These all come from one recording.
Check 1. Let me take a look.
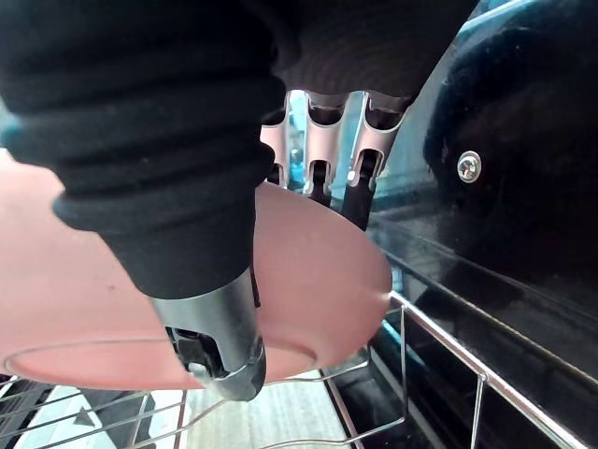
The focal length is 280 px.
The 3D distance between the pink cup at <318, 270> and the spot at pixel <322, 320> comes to thirty-one millimetres.
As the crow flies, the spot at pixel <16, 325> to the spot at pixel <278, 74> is one hundred thirty millimetres.
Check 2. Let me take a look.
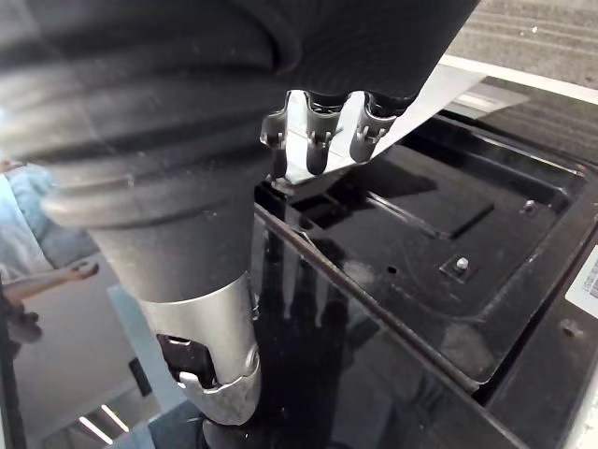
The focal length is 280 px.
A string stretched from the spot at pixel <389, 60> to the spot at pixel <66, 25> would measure fifty-nine millimetres.
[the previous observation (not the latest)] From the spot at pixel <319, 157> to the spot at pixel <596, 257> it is one hundred twenty-two millimetres.
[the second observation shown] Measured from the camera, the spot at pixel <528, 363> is one hundred six millimetres away.
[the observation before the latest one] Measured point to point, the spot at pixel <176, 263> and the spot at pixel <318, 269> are fifty-six millimetres apart.
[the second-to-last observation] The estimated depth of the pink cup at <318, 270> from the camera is one hundred seven millimetres.
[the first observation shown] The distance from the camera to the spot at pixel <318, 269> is one hundred six millimetres.
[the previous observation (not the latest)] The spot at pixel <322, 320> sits one hundred twenty-six millimetres from the camera.
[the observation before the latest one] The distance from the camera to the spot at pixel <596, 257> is one hundred eleven millimetres.
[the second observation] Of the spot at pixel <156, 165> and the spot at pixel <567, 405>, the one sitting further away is the spot at pixel <567, 405>.
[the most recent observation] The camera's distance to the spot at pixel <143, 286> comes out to sixty-three millimetres.
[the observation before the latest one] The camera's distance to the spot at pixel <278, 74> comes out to seventy-three millimetres.
